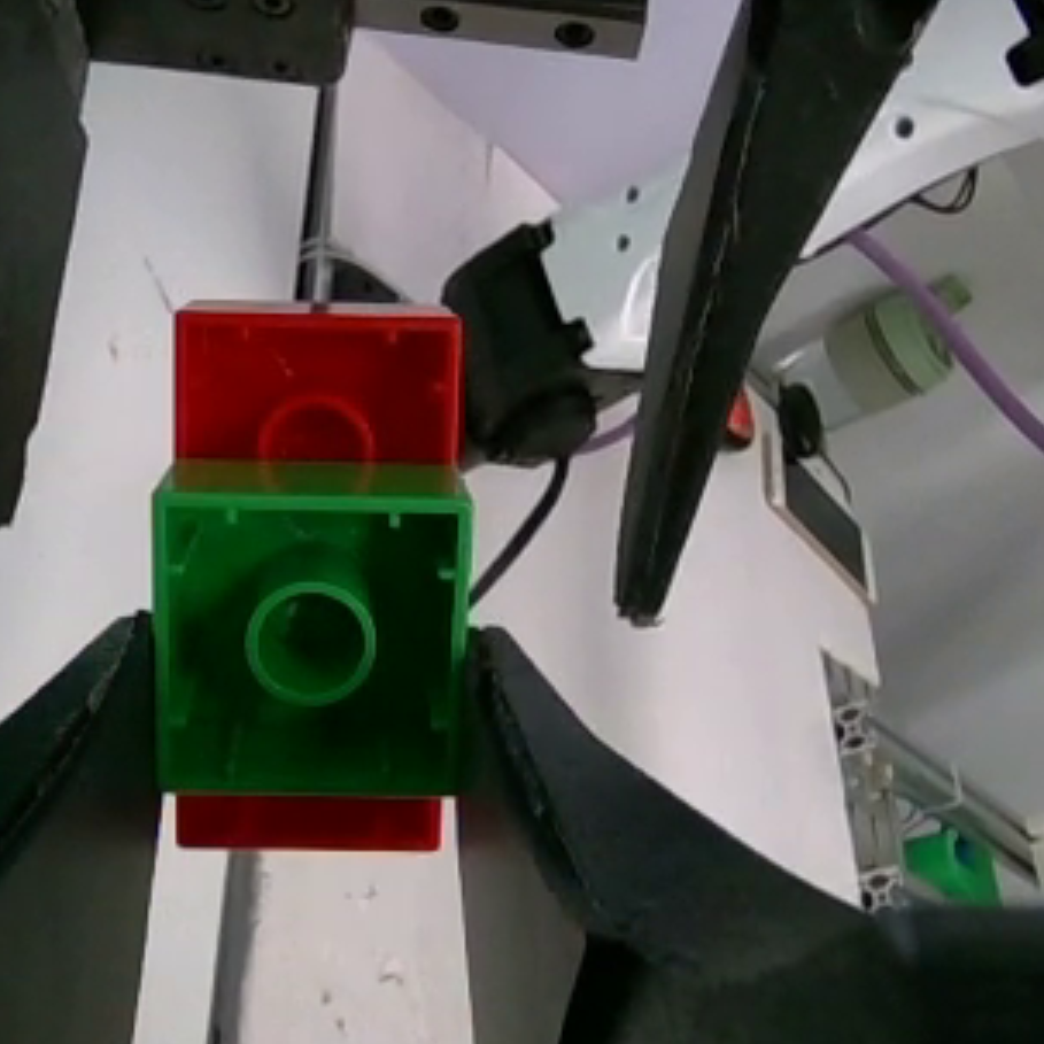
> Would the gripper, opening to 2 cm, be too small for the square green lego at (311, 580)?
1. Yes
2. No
1.
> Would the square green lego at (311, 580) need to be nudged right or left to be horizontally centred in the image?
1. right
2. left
1.
